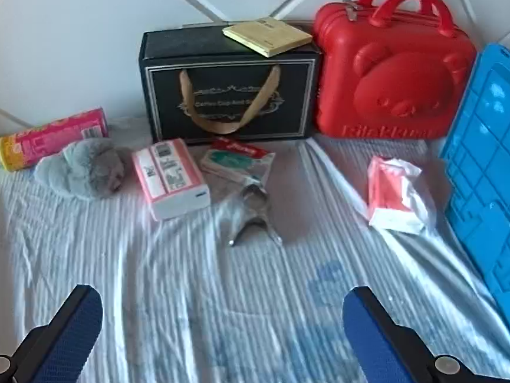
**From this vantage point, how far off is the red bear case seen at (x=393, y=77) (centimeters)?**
The camera is 51.0 centimeters from the red bear case seen at (x=393, y=77).

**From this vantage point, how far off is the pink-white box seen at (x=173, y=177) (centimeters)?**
The camera is 52.7 centimeters from the pink-white box seen at (x=173, y=177).

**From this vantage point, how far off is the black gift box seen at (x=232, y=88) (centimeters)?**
The camera is 55.7 centimeters from the black gift box seen at (x=232, y=88).

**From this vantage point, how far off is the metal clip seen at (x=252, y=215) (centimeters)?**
The camera is 52.1 centimeters from the metal clip seen at (x=252, y=215).

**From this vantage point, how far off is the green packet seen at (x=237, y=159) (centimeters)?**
The camera is 59.5 centimeters from the green packet seen at (x=237, y=159).

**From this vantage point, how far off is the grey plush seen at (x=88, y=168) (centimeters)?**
The camera is 52.9 centimeters from the grey plush seen at (x=88, y=168).

